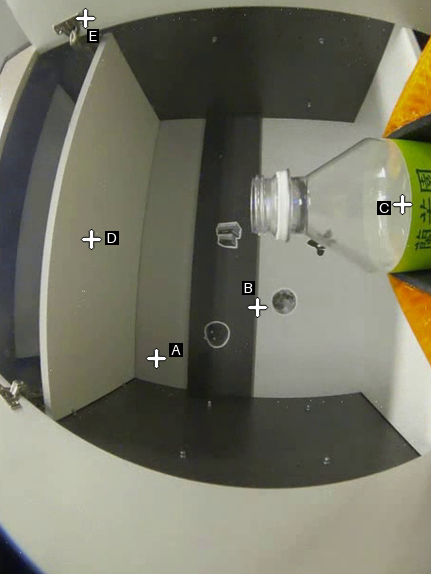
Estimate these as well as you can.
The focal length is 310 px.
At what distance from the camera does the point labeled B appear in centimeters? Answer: 46.8 centimetres
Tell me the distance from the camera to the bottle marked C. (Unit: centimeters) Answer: 9.1 centimetres
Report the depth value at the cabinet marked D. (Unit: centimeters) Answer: 36.3 centimetres
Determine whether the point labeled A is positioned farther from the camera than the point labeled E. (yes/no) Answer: yes
